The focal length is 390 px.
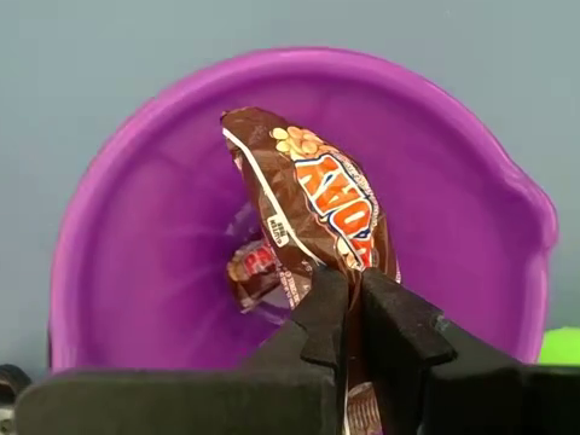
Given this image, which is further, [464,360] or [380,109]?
[380,109]

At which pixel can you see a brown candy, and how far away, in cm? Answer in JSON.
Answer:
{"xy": [313, 198], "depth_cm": 11.3}

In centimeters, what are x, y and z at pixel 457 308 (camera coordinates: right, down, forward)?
(7.2, 3.9, 16.3)

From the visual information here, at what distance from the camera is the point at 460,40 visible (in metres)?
0.26

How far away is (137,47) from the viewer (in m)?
0.25

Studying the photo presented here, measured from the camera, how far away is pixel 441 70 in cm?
26.2

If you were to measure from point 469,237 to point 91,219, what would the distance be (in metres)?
0.14

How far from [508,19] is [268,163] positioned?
0.816 feet

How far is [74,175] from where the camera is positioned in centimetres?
24.8

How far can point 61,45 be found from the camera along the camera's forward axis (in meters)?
0.24

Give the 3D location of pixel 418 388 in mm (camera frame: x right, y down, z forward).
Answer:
(20, 26, 58)

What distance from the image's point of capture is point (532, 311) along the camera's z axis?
0.441 feet

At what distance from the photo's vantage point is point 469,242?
0.511 feet

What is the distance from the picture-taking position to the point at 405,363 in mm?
64

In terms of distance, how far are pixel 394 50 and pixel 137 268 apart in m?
0.21

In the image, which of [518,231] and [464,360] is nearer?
[464,360]

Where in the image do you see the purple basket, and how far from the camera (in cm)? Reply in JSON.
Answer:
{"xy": [164, 181], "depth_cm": 14.6}

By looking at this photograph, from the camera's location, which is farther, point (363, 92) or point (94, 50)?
point (94, 50)

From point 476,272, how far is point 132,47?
23.4 centimetres
